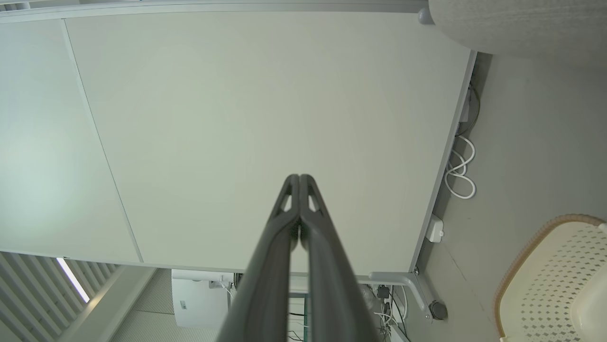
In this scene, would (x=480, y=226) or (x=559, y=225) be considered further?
(x=480, y=226)

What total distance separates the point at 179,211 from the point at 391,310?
1.240 meters

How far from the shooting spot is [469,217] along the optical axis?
729 millimetres

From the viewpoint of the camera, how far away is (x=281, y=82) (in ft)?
2.202

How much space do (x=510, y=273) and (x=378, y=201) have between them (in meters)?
0.461

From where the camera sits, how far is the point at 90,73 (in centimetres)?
68.0

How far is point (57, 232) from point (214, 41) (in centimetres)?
111.8

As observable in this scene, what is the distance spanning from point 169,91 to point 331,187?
23.63 inches

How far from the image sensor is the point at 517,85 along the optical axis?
555 millimetres

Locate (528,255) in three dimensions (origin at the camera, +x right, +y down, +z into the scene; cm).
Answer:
(37.2, 14.1, 36.2)

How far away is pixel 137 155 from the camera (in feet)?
2.606

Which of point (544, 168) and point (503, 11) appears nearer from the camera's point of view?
point (503, 11)

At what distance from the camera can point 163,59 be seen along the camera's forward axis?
0.656 m

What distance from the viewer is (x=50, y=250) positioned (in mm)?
1038

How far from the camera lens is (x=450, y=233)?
826 mm

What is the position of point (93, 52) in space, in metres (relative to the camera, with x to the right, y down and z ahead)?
(-0.609, -0.344, 0.653)

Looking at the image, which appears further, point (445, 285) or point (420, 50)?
point (445, 285)
